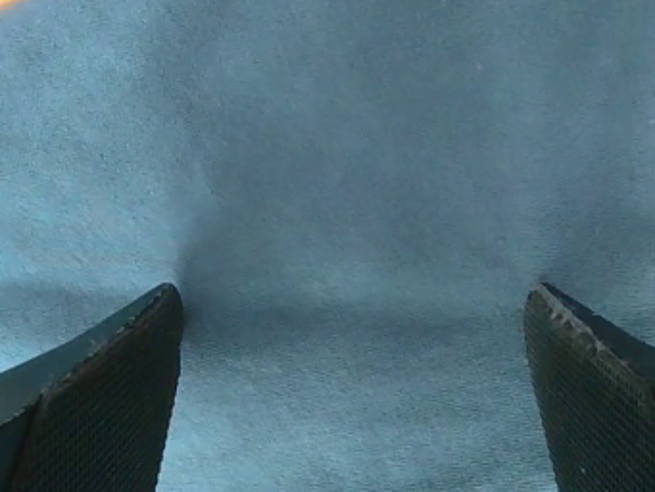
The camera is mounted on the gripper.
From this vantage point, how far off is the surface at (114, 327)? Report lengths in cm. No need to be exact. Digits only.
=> 12
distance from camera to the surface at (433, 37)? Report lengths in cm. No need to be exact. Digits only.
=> 13
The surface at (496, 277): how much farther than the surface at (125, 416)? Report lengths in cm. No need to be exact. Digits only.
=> 3
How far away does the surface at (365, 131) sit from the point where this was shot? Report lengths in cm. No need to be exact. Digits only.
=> 14
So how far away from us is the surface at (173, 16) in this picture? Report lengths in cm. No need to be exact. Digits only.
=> 14
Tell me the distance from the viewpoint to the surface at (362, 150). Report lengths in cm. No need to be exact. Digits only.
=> 14
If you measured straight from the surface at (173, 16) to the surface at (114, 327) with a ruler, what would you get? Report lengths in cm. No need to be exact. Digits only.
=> 6
